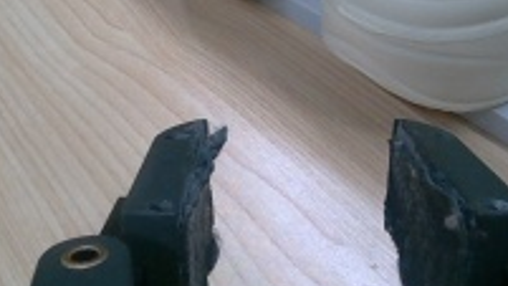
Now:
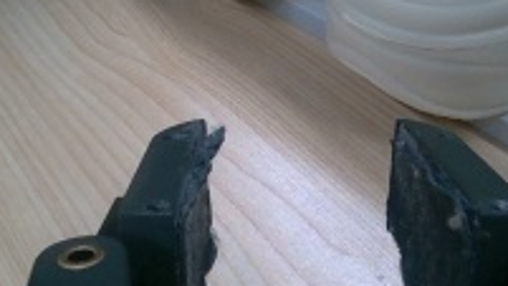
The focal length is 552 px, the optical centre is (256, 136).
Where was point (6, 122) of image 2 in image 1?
[3, 115]
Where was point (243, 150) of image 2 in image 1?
[239, 143]
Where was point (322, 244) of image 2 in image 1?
[316, 234]
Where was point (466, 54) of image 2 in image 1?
[458, 47]
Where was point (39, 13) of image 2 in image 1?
[35, 7]
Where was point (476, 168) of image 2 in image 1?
on the gripper
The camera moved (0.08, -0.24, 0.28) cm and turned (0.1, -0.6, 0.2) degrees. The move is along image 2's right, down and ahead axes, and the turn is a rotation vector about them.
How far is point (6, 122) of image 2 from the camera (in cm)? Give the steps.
In image 1: (3, 115)
Lens distortion: small
Without the rotation = (3, 115) rotated by (-0.1, 0.6, -0.2) degrees = (10, 117)
Shift in y = 117 - 122 = -5 px, too small to triangulate
Estimated depth ~ 25.2 cm
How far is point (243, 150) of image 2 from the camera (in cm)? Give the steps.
In image 1: (239, 143)
Lens distortion: small
Without the rotation = (239, 143) rotated by (-0.1, 0.6, -0.2) degrees = (245, 144)
Shift in y = 144 - 150 = -6 px, too small to triangulate
Estimated depth ~ 22.0 cm
